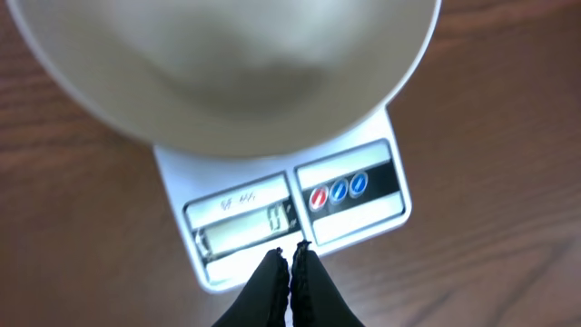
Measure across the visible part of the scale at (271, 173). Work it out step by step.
True size: about 15.0 cm
Opposite edges: (177, 222), (399, 155)
Size in pixels = sqrt((399 - 177)^2 + (222 - 155)^2) = 232 px
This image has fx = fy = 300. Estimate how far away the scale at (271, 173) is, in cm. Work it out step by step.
Distance = focal length * true size / size in pixels = 300 * 15.0 / 232 = 19.4 cm
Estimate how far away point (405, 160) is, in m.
0.22
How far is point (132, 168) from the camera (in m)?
0.20
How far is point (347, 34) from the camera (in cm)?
16.5
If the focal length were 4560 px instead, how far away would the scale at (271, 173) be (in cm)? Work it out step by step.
Distance = focal length * true size / size in pixels = 4560 * 15.0 / 232 = 294.8 cm
